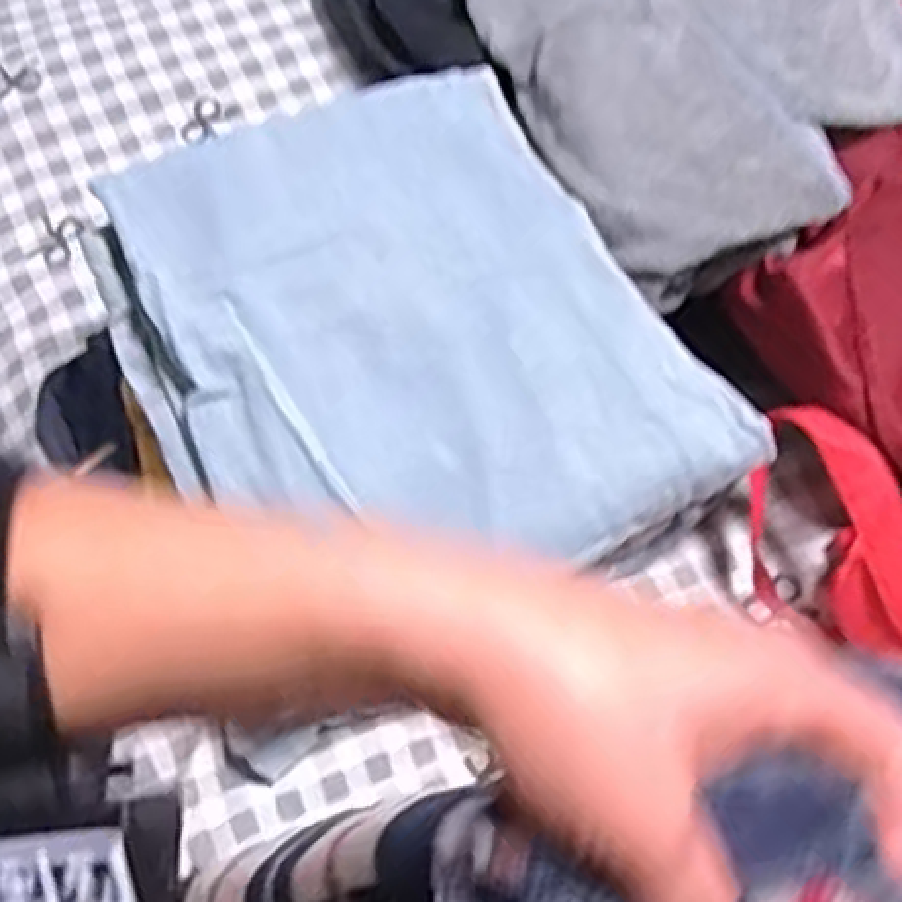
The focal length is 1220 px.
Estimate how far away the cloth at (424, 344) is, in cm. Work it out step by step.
Opposite edges: (147, 417), (765, 422)
Physical size ≈ 33.4 cm
Size in the image = √((765 − 147)² + (422 − 417)²) = 618 px
Depth = focal length × physical size ÷ size in the image = 1220 × 33.4 ÷ 618 = 65.9 cm
